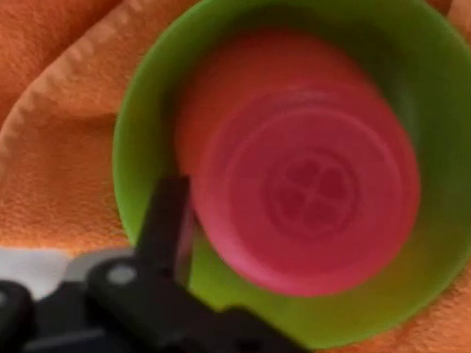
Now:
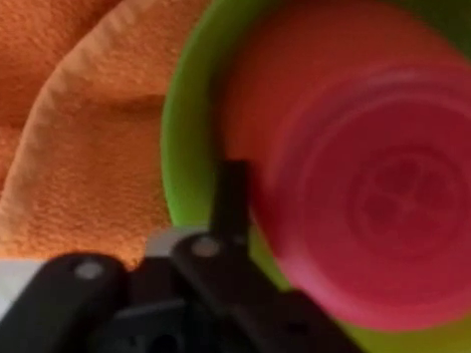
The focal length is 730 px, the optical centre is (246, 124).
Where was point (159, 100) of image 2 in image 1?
[113, 117]
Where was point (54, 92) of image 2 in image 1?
[23, 109]
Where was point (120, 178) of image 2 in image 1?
[76, 183]
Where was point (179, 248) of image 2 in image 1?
on the gripper
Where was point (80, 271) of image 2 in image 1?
on the gripper
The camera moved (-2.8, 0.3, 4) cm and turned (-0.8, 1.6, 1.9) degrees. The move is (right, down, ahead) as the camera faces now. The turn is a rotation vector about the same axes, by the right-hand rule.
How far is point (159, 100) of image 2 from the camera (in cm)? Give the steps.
Same point in image 1: (113, 117)
Lens distortion: small
With the camera's turn undone = (113, 117) rotated by (0.8, -1.6, -1.9) degrees = (91, 112)
Disparity in x = 91 − 159 = -68 px
Pixels from centre = 91 − 246 = -155 px
Depth = (focal length × move right − pixels from centre × move ahead) / disparity = (730 × (-2.8) − (-155) × 4) / (-68) = (-2044 − (-620)) / (-68) = -1424 / (-68) = 20.9 cm
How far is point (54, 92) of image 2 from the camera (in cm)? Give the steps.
Same point in image 1: (23, 109)
Lens distortion: small
With the camera's turn undone = (23, 109) rotated by (0.8, -1.6, -1.9) degrees = (0, 106)
Disparity in x = 0 − 54 = -54 px
Pixels from centre = 0 − 246 = -246 px
Depth = (focal length × move right − pixels from centre × move ahead) / disparity = (730 × (-2.8) − (-246) × 4) / (-54) = (-2044 − (-984)) / (-54) = -1060 / (-54) = 19.6 cm
